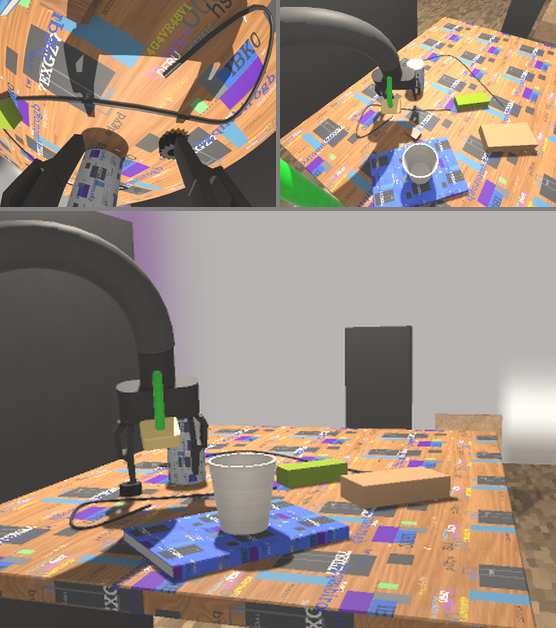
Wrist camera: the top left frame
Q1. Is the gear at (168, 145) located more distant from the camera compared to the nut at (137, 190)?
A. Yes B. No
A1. B

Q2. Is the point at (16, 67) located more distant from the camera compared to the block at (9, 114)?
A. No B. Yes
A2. A

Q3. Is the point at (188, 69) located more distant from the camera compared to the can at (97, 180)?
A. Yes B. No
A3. B

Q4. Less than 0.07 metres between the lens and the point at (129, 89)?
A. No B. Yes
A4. A

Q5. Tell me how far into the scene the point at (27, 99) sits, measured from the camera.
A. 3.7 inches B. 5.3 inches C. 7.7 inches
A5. B

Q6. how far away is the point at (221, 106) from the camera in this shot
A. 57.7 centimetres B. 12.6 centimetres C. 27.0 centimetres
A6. B

